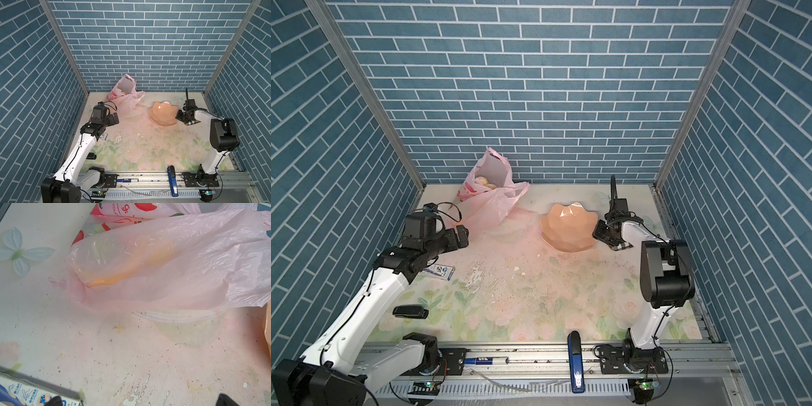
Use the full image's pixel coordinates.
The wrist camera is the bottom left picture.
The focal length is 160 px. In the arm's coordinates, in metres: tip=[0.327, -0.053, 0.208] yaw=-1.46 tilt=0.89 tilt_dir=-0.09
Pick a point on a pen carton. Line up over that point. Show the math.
Pen carton: pixel (1, 393)
Going straight down, the gripper lands at: (112, 385)
Gap right in the picture ~ -0.165 m
Gap up in the picture ~ -0.008 m
Picture right, in the arm's axes = (cos(yaw), sin(yaw)) = (cos(-1.46), sin(-1.46)) = (0.111, -0.994)
Picture up, in the arm's axes = (-sin(yaw), cos(yaw)) = (0.994, 0.111)
Move = gap right * picture right + gap up * picture up = -0.165 * (0.111, -0.994) + (-0.008) * (0.994, 0.111) = (-0.026, 0.163) m
New position = tip + move = (0.327, -0.053) + (-0.026, 0.163) = (0.301, 0.110) m
Distance to move = sqrt((-0.026)**2 + 0.163**2) = 0.165 m
Lined up already (within 0.02 m)? 0.165 >= 0.02, so no
